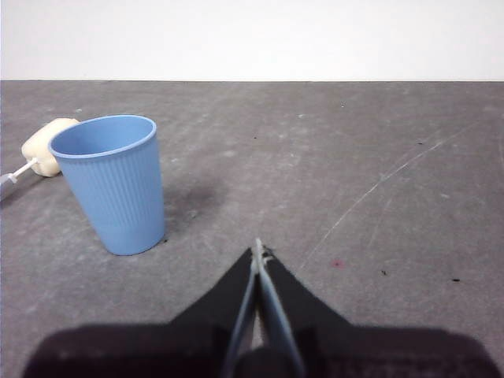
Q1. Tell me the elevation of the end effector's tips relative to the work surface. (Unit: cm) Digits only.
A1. 12.2

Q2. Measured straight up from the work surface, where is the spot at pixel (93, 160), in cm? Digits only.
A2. 10.2

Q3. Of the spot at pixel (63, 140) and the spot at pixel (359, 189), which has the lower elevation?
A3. spot at pixel (359, 189)

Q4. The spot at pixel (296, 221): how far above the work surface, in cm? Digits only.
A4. 0.0

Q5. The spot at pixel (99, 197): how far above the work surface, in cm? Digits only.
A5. 6.9

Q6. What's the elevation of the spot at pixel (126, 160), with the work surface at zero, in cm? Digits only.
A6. 9.7

